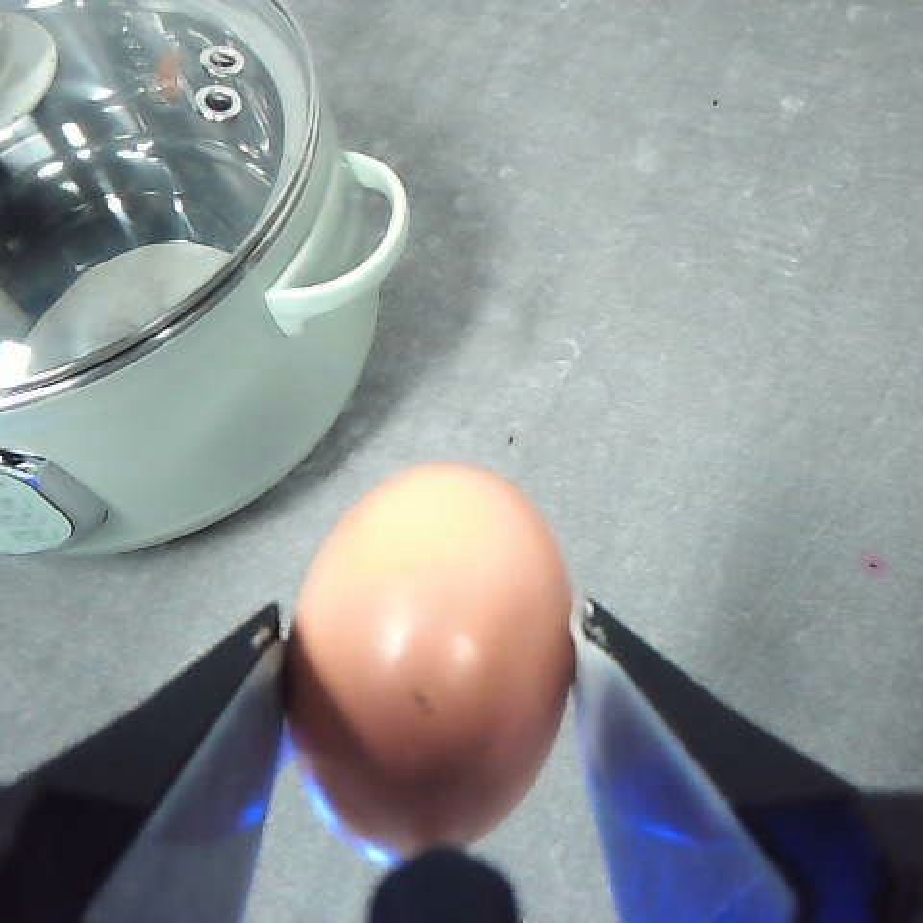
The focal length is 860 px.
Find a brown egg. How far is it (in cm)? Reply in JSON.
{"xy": [429, 658], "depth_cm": 10.9}
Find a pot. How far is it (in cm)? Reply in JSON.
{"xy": [93, 270], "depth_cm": 44.9}
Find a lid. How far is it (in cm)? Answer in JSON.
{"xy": [12, 235], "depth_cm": 43.0}
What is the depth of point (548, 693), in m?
0.117
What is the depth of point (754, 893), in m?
0.075
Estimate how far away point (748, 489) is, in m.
0.377
